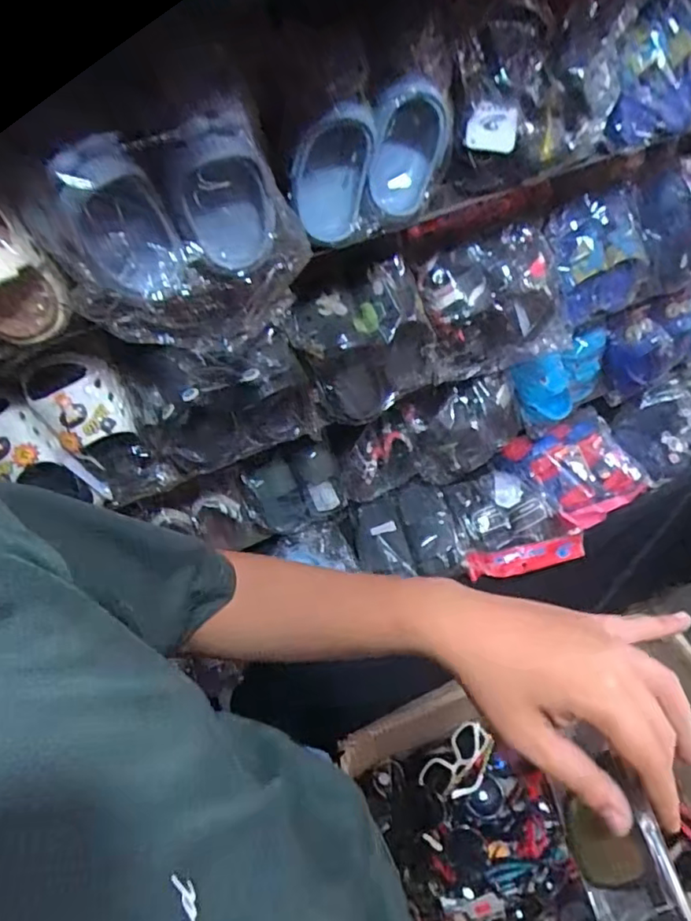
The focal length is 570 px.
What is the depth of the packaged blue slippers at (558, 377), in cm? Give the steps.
Endpoints: (511, 381), (607, 336)
Actual size ≈ 18.2 cm
Size in pixels = √((607 − 511)² + (381 − 336)²) = 106 px
Distance from the camera = focal length × actual size ÷ size in pixels = 570 × 18.2 ÷ 106 = 97.9 cm
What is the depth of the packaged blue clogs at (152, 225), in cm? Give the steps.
Endpoints: (103, 132), (209, 351)
Actual size ≈ 20.7 cm
Size in pixels = √((209 − 103)² + (351 − 132)²) = 243 px
Distance from the camera = focal length × actual size ÷ size in pixels = 570 × 20.7 ÷ 243 = 48.6 cm
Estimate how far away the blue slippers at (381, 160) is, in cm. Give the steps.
Endpoints: (291, 195), (453, 124)
Actual size ≈ 16.4 cm
Size in pixels = √((453 − 291)² + (195 − 124)²) = 177 px
Distance from the camera = focal length × actual size ÷ size in pixels = 570 × 16.4 ÷ 177 = 52.8 cm
